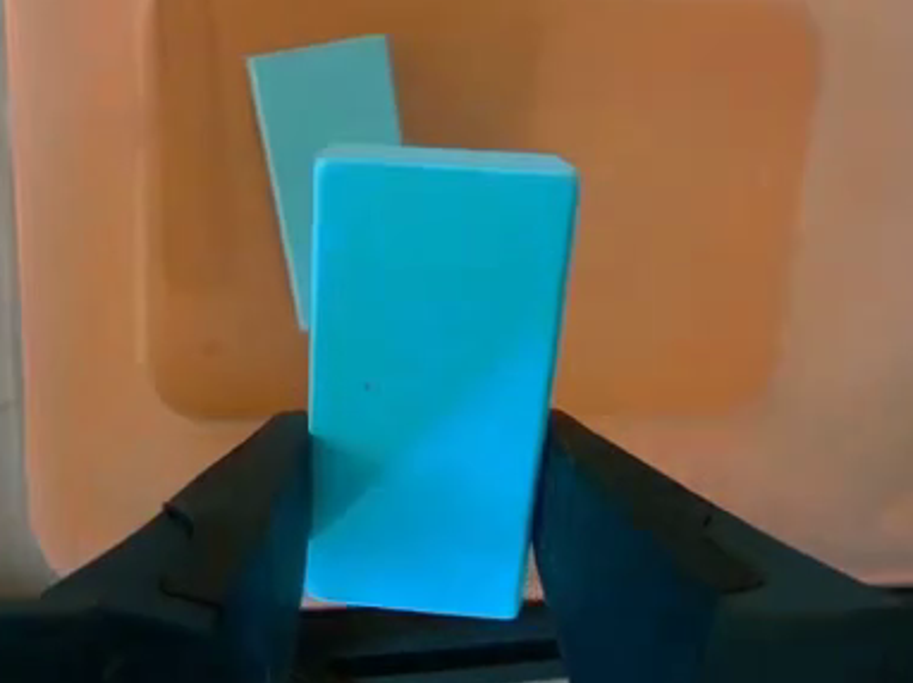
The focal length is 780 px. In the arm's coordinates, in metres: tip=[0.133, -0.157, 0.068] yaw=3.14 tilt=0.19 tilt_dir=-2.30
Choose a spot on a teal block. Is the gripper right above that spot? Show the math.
Teal block: pixel (433, 368)
Where the gripper would land: (424, 452)
Error right in the picture ~ -0.002 m
Error up in the picture ~ 0.017 m
Picture right, in the arm's axes = (cos(yaw), sin(yaw)) = (cos(3.14), sin(3.14)) = (-1.000, 0.002)
Picture up, in the arm's axes = (-sin(yaw), cos(yaw)) = (-0.002, -1.000)
Move = error right * picture right + error up * picture up = -0.002 * (-1.000, 0.002) + 0.017 * (-0.002, -1.000) = (0.002, -0.017) m
Target = tip + move = (0.133, -0.157) + (0.002, -0.017) = (0.135, -0.174) m
Distance to move = sqrt(0.002**2 + (-0.017)**2) = 0.017 m
Lined up (within 0.02 m)? 0.017 < 0.02, so yes
